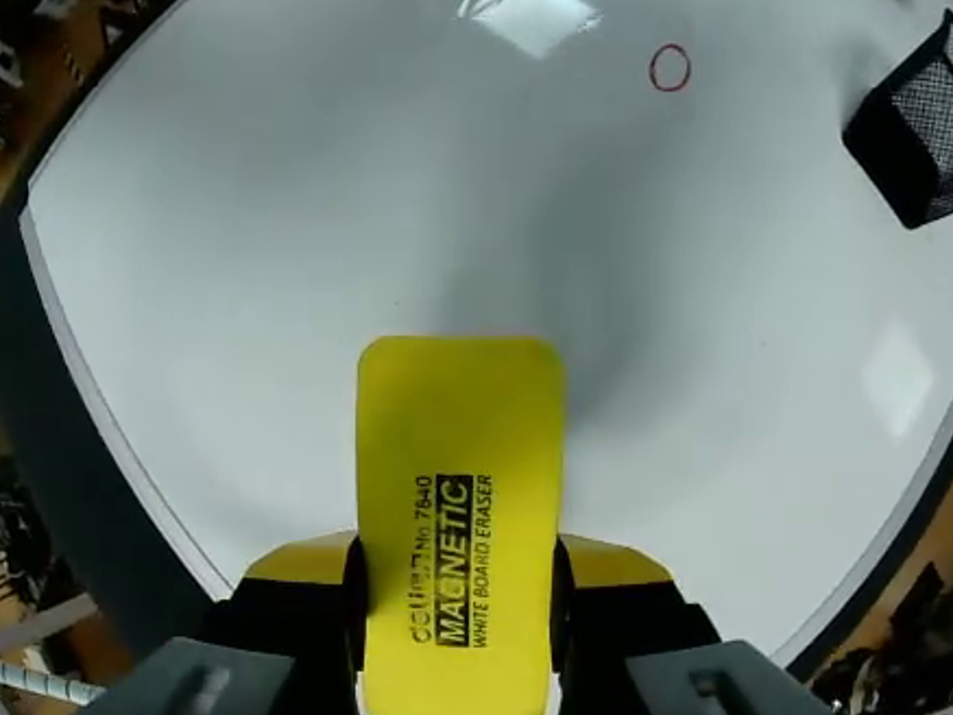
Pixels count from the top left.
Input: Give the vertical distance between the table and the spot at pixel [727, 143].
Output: 0.0 cm
